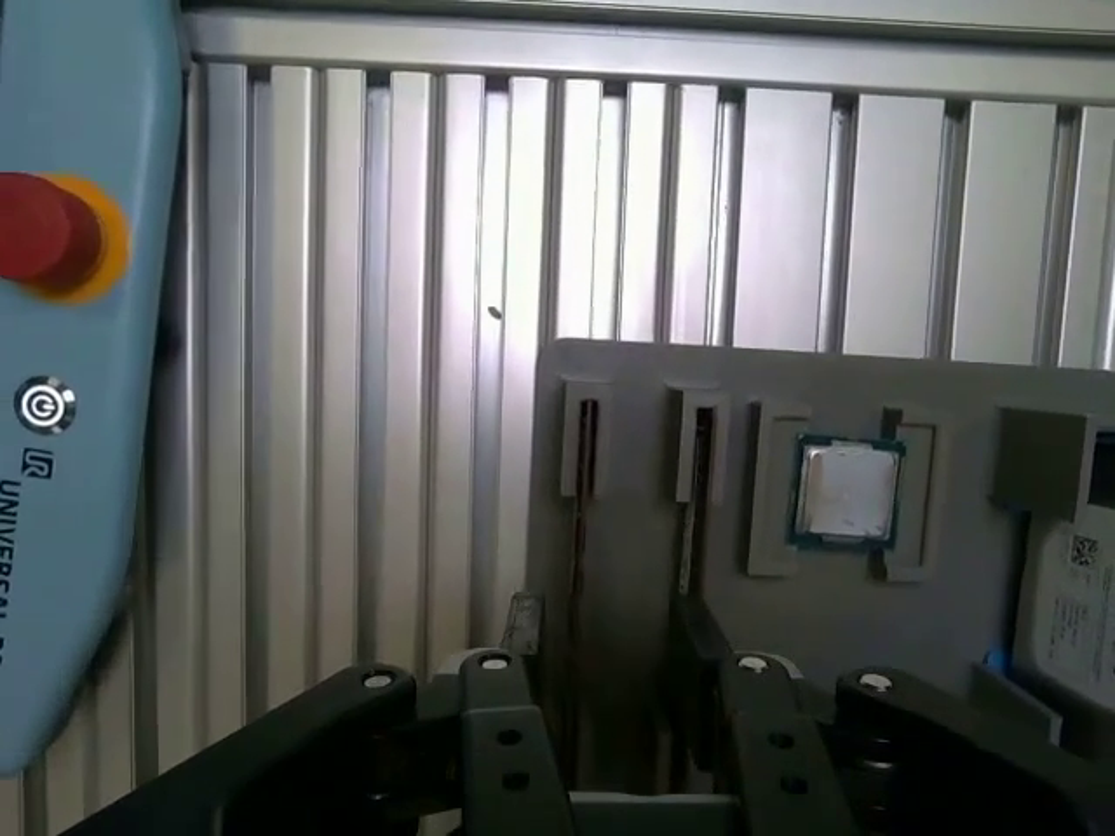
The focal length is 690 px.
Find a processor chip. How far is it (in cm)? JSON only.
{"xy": [845, 493], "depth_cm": 22.5}
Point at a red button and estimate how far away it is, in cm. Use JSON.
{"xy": [53, 235], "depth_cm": 18.0}
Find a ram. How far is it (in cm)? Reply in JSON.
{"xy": [587, 453], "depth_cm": 21.7}
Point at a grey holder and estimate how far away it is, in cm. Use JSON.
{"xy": [636, 373], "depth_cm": 23.1}
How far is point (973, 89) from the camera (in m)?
0.23
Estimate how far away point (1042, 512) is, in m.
0.21
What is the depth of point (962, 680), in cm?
24.3
